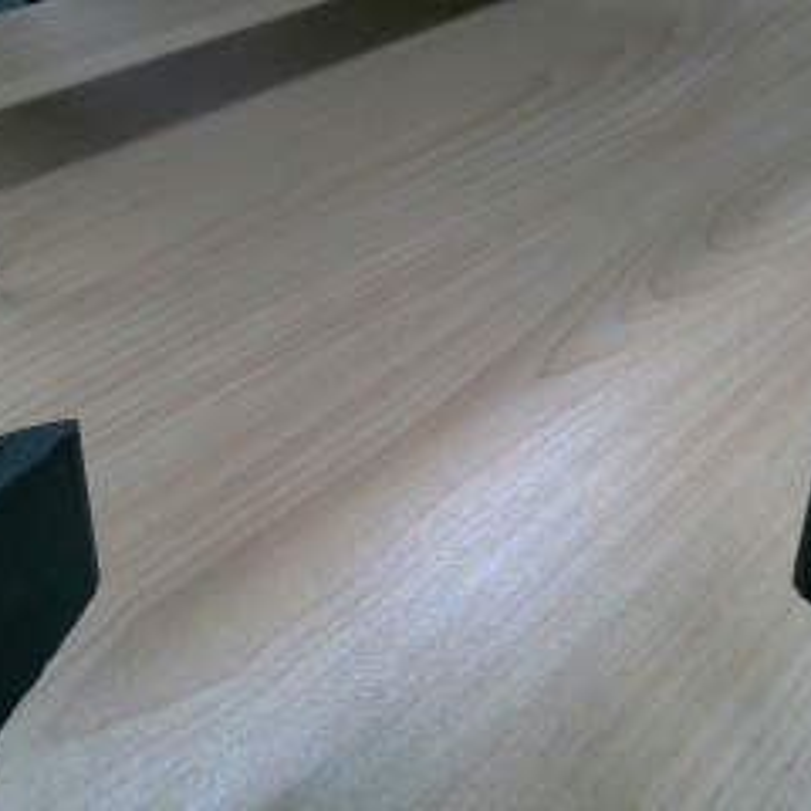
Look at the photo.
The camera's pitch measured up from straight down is 46 degrees.
